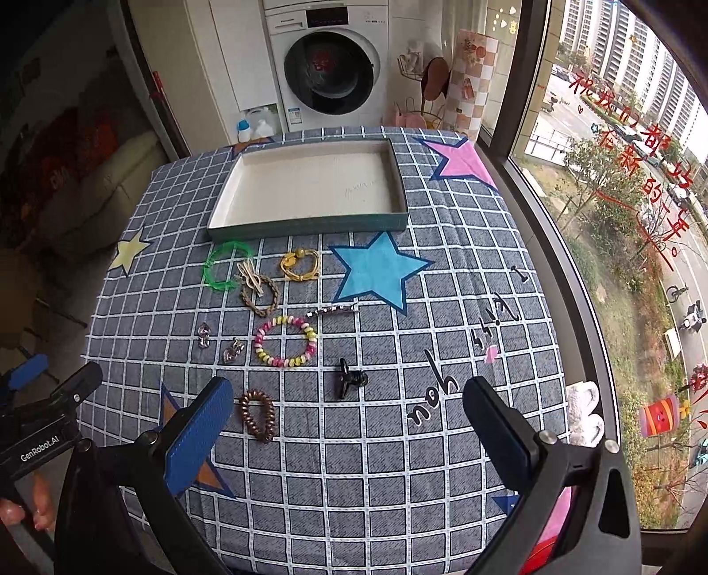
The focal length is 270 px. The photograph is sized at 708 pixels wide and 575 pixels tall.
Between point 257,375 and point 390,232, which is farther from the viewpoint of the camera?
point 390,232

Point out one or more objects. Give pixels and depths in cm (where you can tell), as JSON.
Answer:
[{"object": "translucent green bangle", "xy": [224, 270]}, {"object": "shallow tray", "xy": [310, 226], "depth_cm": 35.8}, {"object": "thin silver hair clip", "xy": [332, 311], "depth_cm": 31.6}, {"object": "brown coiled hair tie", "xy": [258, 416]}, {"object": "yellow cord bracelet", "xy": [300, 264]}, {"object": "braided tan rope bracelet", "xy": [260, 292]}]

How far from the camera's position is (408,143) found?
47.6cm

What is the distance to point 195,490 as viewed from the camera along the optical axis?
0.226 meters

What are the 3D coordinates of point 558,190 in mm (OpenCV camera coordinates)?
(959, -503, 876)

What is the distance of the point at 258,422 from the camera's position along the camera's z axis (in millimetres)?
264

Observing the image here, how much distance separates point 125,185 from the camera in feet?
2.760

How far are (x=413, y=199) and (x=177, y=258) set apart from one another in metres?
0.390

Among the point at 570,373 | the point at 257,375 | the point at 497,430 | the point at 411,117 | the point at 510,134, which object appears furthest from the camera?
the point at 411,117

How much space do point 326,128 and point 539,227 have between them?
0.883m

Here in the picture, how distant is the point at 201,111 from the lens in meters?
0.895

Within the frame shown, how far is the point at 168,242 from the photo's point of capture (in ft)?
1.300

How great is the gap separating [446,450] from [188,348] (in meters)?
0.331

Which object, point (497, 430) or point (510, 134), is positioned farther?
point (510, 134)

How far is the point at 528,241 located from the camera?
939 mm

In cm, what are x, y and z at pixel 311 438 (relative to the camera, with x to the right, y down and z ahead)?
(-3.7, 14.2, 25.5)

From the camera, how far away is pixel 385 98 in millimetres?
1196

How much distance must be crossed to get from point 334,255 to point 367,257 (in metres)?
0.043
